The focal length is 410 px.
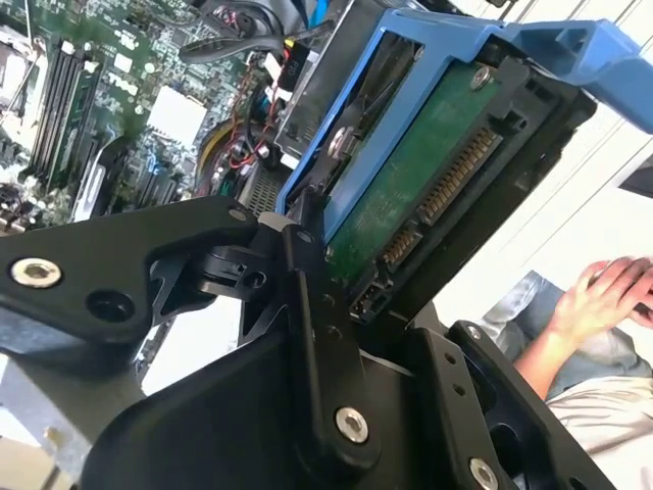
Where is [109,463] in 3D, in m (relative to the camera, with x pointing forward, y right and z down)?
(0.051, -0.028, 0.028)

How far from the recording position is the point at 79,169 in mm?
403

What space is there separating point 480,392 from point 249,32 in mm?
352

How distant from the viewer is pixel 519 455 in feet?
0.306

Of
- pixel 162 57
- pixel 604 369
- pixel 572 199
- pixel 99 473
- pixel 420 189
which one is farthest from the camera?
pixel 604 369

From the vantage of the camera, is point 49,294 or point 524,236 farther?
point 524,236

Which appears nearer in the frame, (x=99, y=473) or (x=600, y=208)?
(x=99, y=473)

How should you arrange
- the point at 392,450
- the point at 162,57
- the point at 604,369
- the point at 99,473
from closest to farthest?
the point at 99,473
the point at 392,450
the point at 162,57
the point at 604,369

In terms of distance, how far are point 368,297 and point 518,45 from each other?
0.071 m

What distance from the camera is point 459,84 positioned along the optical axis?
102 millimetres

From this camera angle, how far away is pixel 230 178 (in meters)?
0.394

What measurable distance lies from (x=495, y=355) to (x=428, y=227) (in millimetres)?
43

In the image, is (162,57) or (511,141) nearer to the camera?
(511,141)

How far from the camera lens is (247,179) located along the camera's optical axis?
1.230 ft

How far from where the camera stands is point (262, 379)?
7.4 centimetres

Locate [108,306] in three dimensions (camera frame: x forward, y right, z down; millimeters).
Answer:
(69, -37, 11)

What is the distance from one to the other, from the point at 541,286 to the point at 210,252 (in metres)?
0.745

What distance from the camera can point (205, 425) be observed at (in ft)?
0.202

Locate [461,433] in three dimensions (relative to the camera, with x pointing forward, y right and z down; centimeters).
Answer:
(7.7, 2.6, 3.6)

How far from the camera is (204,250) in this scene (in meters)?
0.098

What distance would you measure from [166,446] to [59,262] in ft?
0.118

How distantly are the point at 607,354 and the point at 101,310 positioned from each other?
3.303ft

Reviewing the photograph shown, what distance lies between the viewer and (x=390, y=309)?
0.111 m
